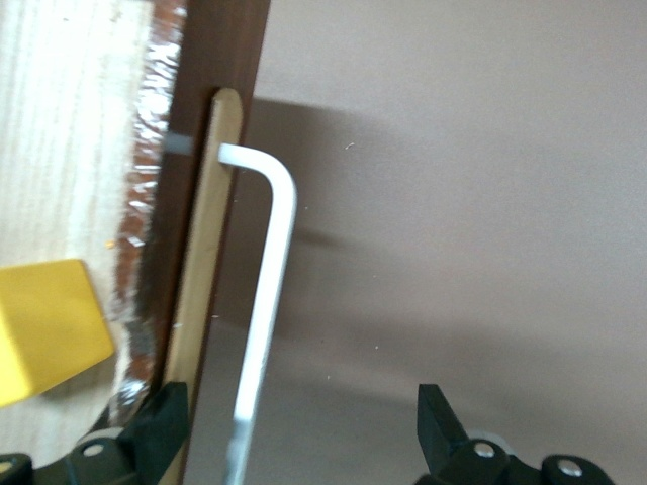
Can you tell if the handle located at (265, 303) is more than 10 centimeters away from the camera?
Yes
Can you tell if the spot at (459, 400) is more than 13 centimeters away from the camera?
Yes
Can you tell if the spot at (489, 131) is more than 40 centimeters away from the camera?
No
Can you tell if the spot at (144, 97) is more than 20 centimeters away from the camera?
No
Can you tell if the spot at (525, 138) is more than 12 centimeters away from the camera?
Yes
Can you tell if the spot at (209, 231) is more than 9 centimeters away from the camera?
Yes
